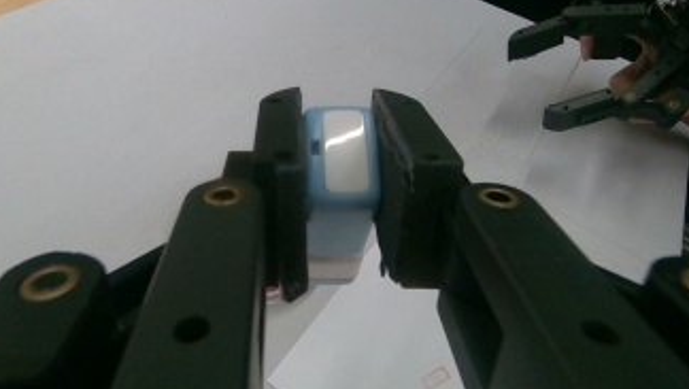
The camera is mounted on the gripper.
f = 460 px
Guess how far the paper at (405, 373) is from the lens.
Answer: roughly 9.0 inches
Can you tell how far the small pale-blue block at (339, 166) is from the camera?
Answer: roughly 4.0 inches
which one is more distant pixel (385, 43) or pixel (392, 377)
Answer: pixel (385, 43)
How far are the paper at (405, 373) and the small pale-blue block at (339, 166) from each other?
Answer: roughly 6.3 inches
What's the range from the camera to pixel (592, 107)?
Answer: roughly 12.0 inches
